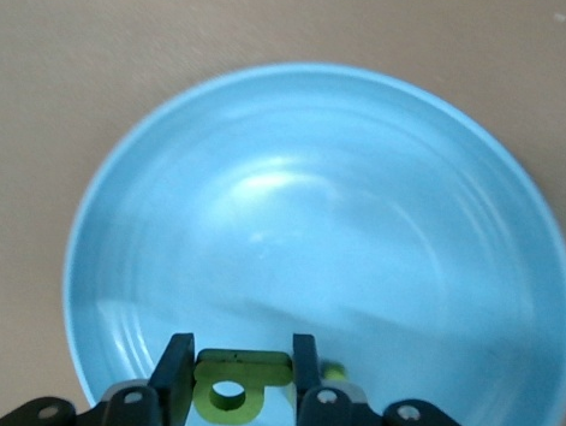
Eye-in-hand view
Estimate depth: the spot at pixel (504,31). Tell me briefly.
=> Somewhere near 17.6 centimetres.
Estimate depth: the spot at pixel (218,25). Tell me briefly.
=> Somewhere near 19.1 centimetres.
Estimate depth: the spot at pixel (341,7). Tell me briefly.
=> Somewhere near 18.2 centimetres.
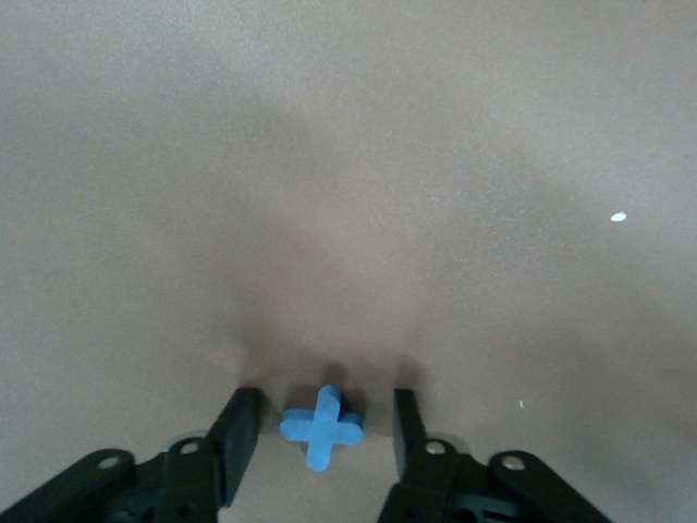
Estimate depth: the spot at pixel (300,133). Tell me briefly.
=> Somewhere near 13.6 centimetres.
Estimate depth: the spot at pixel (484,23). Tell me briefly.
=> Somewhere near 13.3 centimetres.
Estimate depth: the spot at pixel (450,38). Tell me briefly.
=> Somewhere near 13.3 centimetres.
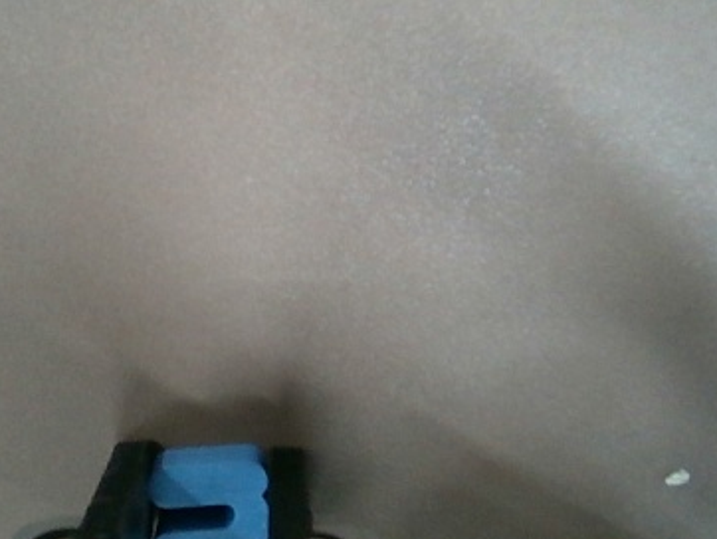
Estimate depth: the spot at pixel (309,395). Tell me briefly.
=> Somewhere near 15.7 centimetres.
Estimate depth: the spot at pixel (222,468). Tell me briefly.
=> Somewhere near 14.6 centimetres.
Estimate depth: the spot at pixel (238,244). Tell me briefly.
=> Somewhere near 14.7 centimetres.
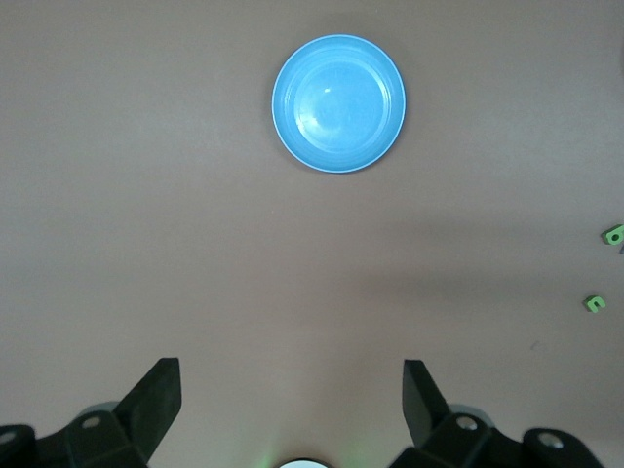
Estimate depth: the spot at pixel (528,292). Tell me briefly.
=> Somewhere near 62.6 centimetres.
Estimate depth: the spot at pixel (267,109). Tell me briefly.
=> Somewhere near 58.9 centimetres.
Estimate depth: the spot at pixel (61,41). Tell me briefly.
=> Somewhere near 58.2 centimetres.
